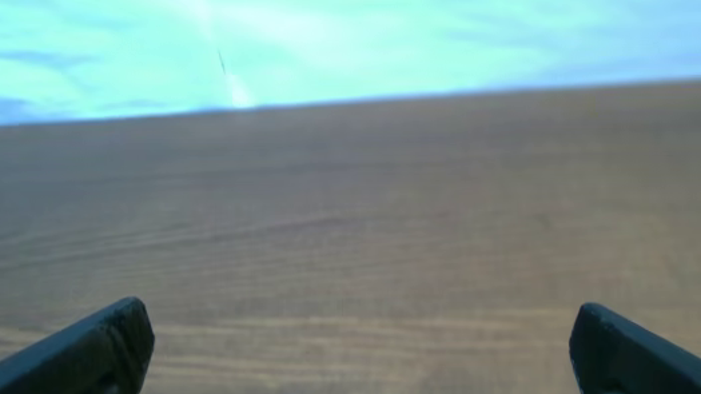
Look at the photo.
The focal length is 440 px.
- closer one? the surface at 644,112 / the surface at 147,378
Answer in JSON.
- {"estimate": "surface at 147,378"}
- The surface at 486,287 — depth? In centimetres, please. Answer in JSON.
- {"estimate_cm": 35.1}
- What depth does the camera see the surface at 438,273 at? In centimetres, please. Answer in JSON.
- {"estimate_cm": 36.9}
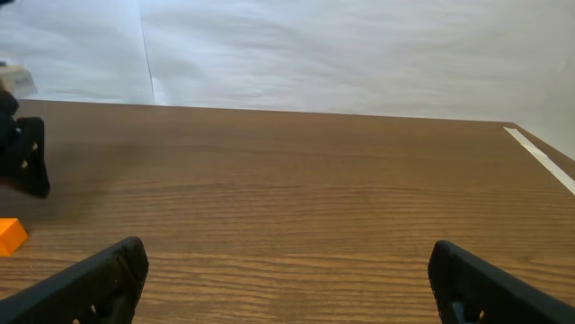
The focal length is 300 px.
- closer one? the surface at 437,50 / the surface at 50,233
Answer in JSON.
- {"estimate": "surface at 50,233"}
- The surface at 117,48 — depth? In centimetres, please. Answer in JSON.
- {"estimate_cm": 54.9}
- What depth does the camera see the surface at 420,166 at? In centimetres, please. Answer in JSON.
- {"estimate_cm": 48.3}
